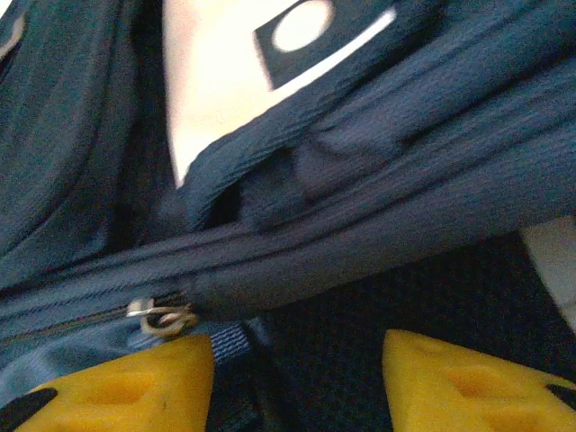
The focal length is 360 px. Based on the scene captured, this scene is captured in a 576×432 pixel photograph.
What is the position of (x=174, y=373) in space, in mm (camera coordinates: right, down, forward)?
(-22, 30, 69)

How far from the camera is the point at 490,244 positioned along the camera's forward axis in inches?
3.62

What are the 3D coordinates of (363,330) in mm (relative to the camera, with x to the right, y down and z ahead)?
(21, 31, 100)

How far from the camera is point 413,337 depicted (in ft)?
0.27

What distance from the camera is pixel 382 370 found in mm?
95

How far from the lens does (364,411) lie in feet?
0.31

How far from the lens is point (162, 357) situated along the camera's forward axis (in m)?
0.08

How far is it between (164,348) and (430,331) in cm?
6.7

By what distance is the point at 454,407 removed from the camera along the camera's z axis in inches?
2.23

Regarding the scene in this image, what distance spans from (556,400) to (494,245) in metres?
0.04

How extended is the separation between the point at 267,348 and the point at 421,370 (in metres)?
0.05

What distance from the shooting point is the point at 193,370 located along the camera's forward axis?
78 mm

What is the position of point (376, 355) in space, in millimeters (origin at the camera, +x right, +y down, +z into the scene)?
(25, 37, 98)

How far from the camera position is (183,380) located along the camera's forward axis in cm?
7.1

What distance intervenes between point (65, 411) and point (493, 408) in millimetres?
70

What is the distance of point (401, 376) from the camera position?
78 millimetres
